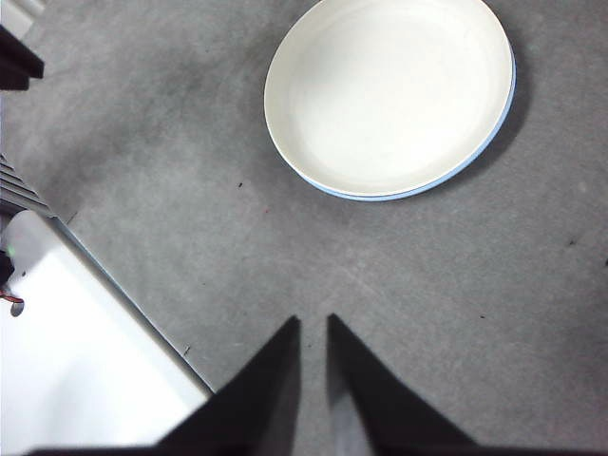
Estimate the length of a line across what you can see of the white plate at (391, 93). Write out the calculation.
Real size ≈ 20.5 cm
Edge pixels: (263, 100), (511, 100)
Size in pixels = 511 - 263 = 248 px
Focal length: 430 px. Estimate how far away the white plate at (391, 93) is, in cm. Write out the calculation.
Distance from the camera = focal length * real size / size in pixels = 430 * 20.5 / 248 = 35.5 cm
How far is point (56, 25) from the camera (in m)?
0.61
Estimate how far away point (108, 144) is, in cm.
49.6
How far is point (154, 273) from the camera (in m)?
0.42
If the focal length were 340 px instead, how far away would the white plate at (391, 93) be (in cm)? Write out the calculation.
Distance from the camera = focal length * real size / size in pixels = 340 * 20.5 / 248 = 28.1 cm
